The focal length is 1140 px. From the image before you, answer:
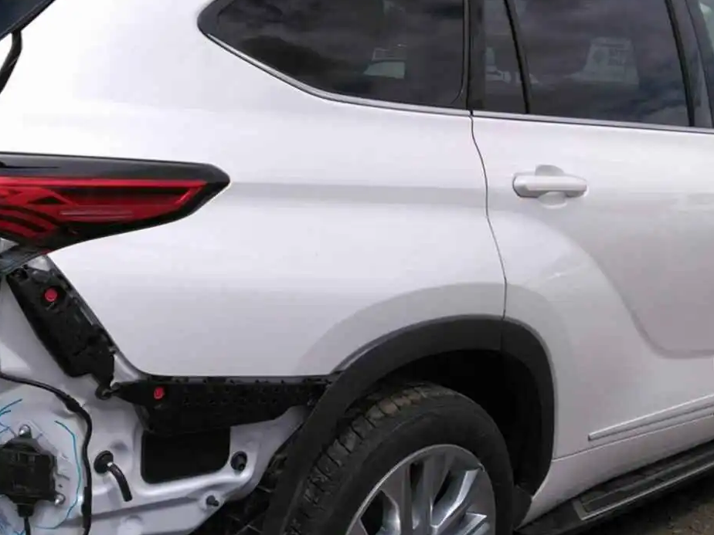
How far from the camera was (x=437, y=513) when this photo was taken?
2882 mm

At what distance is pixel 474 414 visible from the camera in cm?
288

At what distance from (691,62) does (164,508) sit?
235 cm

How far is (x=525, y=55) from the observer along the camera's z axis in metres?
3.15

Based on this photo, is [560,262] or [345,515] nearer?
[345,515]

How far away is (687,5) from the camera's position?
151 inches

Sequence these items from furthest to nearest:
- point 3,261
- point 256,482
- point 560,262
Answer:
point 560,262, point 256,482, point 3,261

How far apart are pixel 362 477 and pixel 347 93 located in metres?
0.87

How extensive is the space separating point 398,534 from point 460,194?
2.73 feet

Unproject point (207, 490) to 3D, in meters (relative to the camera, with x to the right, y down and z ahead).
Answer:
(-0.32, 0.47, 2.39)

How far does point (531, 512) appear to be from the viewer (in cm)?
327

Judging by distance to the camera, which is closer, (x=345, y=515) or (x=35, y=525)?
(x=35, y=525)

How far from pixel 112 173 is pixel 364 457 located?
90cm

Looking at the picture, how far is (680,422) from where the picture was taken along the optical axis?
12.3ft

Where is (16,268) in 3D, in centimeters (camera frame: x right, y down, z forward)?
(-62, 0, 205)

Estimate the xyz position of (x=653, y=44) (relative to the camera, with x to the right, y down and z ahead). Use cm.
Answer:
(90, -68, 366)

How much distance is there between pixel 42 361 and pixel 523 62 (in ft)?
5.31

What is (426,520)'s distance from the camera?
2835 mm

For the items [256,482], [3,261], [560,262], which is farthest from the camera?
[560,262]

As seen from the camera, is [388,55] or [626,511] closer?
[388,55]

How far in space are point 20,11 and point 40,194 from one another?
16.4 inches

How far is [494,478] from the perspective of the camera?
9.79ft

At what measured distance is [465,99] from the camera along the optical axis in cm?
293
